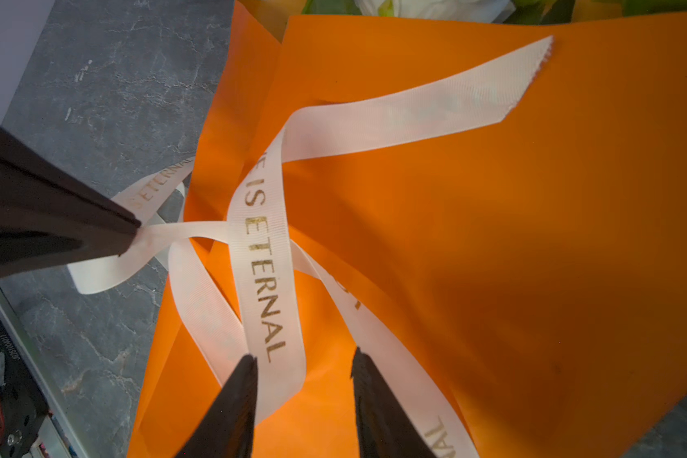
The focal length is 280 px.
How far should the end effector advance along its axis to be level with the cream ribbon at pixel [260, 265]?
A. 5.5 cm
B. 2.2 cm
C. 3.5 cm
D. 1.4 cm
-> C.
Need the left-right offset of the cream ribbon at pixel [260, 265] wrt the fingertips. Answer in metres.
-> 0.017 m to the left
